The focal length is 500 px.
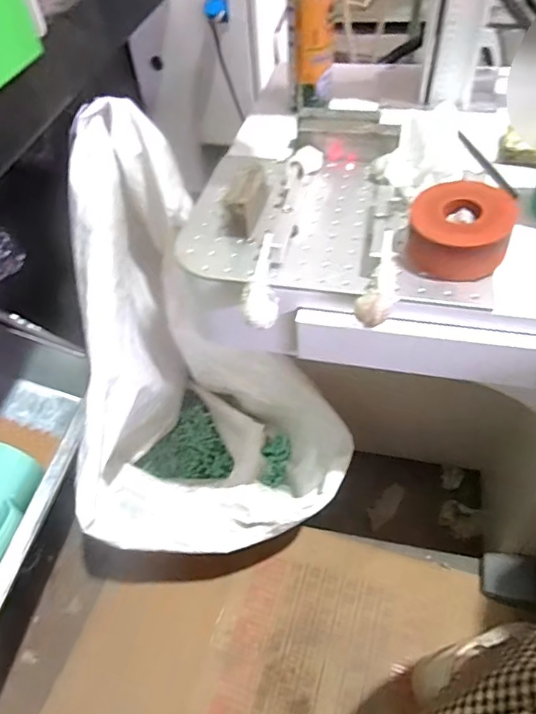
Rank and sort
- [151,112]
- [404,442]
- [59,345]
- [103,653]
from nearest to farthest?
1. [103,653]
2. [59,345]
3. [404,442]
4. [151,112]

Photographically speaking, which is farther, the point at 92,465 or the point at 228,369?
the point at 228,369

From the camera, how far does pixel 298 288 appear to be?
0.51 metres

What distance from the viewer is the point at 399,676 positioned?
755 millimetres

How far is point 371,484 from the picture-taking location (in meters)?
1.10

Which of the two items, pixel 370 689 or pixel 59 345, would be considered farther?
pixel 59 345

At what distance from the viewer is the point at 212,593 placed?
33.88 inches

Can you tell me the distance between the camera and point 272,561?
0.88 m

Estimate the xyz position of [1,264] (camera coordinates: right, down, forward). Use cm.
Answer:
(-46.8, -16.2, 88.3)

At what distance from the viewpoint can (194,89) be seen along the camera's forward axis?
1.38 meters

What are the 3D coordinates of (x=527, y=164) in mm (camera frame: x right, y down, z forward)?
(321, -239, 619)

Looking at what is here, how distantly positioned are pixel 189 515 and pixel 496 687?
451mm

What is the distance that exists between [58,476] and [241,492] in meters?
0.28

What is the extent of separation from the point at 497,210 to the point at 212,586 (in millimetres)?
734

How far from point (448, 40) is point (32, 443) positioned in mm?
935

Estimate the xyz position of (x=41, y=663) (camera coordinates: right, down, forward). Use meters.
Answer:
(-0.375, 0.507, 0.831)

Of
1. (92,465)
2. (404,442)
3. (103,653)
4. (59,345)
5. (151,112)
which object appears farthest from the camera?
(151,112)

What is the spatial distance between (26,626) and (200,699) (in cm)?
32.6

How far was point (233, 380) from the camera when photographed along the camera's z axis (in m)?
0.92

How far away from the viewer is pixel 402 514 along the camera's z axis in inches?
41.97

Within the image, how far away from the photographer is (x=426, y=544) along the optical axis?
1031mm

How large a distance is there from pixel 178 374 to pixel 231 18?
86.7 centimetres

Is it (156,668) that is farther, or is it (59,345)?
(59,345)
